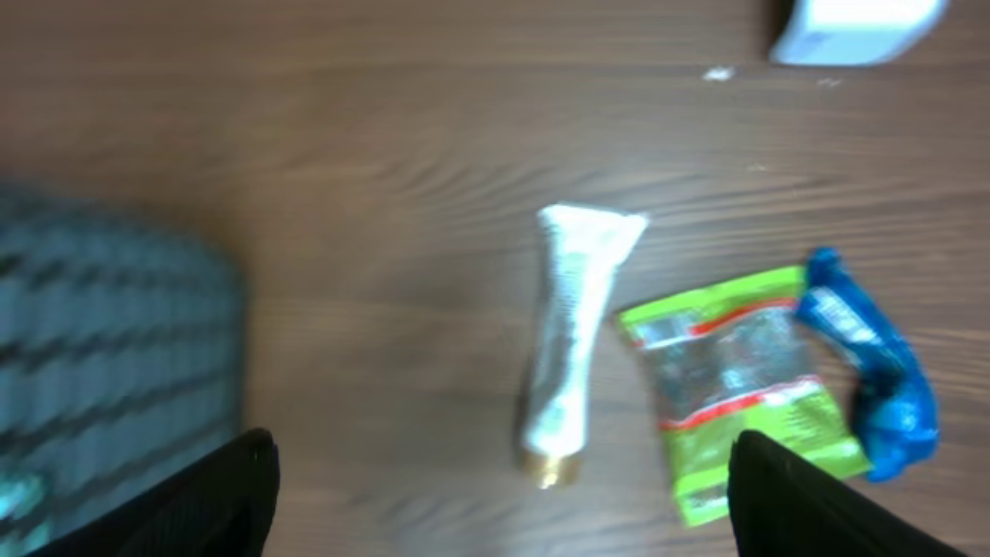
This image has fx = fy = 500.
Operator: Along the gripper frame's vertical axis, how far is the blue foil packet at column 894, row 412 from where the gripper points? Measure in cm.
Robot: Move the gripper 17.4 centimeters down.
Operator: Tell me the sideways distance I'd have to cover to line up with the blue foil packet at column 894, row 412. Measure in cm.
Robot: Should be 29.1 centimeters to the right.
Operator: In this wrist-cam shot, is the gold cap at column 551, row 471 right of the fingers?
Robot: yes
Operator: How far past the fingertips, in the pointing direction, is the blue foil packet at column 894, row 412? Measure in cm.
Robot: About 21.4 centimeters along the axis.
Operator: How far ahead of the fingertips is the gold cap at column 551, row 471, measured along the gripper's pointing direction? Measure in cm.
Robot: Roughly 21.2 centimeters.
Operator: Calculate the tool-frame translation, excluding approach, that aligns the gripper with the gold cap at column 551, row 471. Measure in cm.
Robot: The gripper should go 4.2 centimeters to the right and 23.1 centimeters down.
